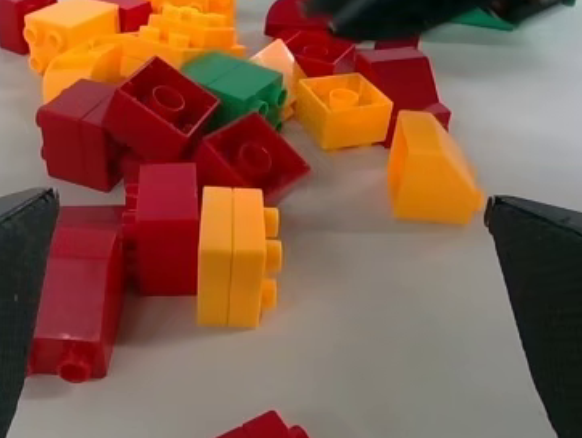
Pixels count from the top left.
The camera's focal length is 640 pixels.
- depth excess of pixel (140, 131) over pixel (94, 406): 5.4 cm.
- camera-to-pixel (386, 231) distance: 25.3 cm.
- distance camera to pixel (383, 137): 29.0 cm.
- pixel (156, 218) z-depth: 18.8 cm.
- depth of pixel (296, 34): 31.9 cm.
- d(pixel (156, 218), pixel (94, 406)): 5.6 cm.
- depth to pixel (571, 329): 8.4 cm.
